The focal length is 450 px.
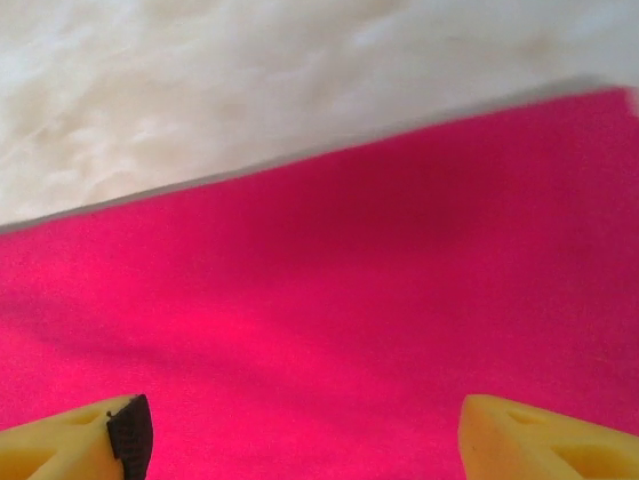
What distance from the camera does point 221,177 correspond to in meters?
0.164

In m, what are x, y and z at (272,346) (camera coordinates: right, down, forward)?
(-0.017, 0.038, 0.158)

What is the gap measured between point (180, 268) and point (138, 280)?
17 mm

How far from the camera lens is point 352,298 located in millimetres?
153

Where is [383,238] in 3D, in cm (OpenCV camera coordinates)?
(2.1, -0.1, 15.3)

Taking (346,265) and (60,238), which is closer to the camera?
(346,265)

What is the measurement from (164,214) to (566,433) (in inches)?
5.58

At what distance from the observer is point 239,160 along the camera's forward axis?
16.2 cm

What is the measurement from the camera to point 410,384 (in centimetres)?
14.9

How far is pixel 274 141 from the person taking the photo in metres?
0.160

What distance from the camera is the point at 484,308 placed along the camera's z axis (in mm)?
145

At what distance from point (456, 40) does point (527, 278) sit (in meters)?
0.080

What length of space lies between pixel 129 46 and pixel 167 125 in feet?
0.114

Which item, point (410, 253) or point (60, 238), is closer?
point (410, 253)

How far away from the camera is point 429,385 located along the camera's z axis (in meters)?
0.148

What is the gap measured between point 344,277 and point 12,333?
141 mm

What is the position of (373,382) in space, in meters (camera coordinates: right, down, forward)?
(0.018, 0.048, 0.151)

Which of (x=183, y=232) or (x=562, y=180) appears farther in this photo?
(x=183, y=232)

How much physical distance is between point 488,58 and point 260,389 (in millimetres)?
135

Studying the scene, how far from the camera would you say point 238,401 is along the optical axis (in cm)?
15.9

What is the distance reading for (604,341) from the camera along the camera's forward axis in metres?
0.137
